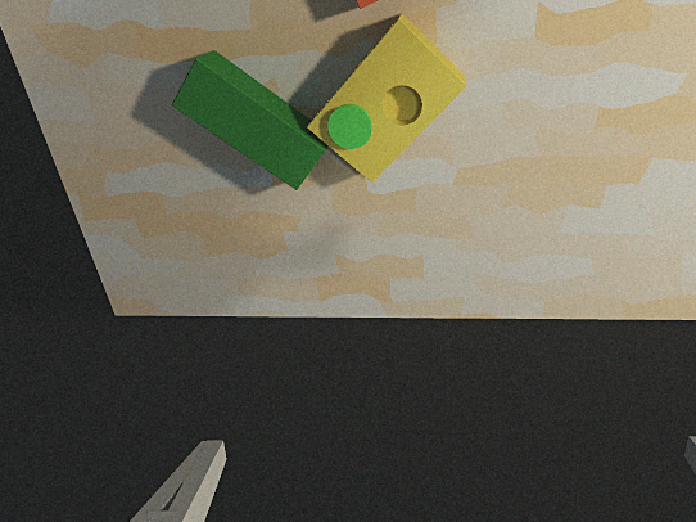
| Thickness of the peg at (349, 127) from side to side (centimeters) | 3.7 |
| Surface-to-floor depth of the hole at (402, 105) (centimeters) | 1.6 |
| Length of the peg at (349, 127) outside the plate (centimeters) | 0.6 |
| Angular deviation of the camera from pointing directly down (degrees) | 34 |
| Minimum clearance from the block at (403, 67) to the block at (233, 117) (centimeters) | 0.4 |
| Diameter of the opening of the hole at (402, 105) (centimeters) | 3.3 |
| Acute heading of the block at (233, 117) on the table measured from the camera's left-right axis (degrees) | 34 |
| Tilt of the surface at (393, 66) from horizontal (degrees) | 0 |
